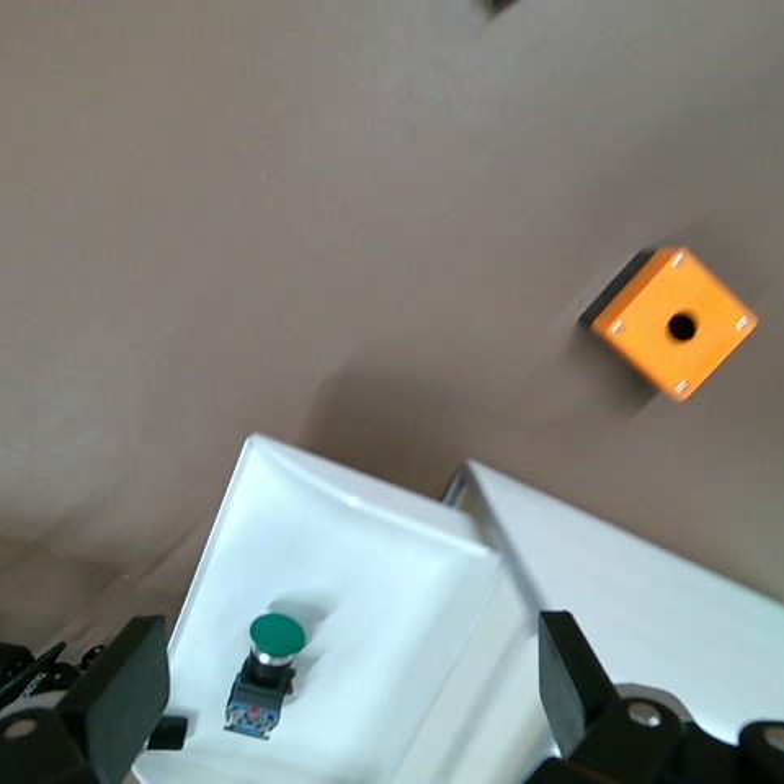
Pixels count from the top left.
Prompt: If the green button at (280, 637) were moved farther out on its current side of the gripper, which way would it go in the image, left or right?
1) left 2) right
Response: 1

Prompt: If this picture were projected onto a translucent screen, which side would the orange box at (663, 314) be on for someone watching from behind it: left or right?
1) right 2) left
Response: 2

